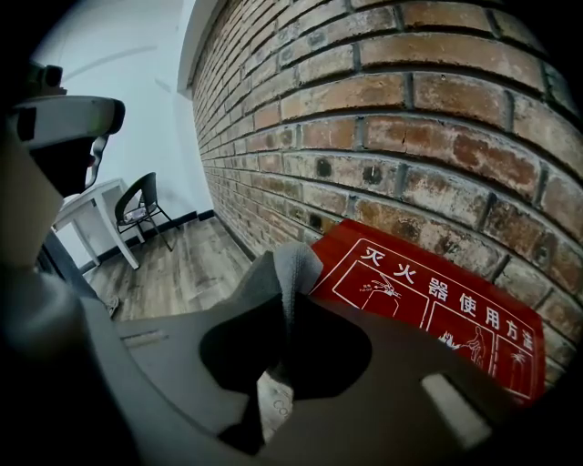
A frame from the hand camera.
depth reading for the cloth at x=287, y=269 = 10 centimeters
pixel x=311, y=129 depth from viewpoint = 21 centimeters
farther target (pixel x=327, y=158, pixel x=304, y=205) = pixel x=304, y=205
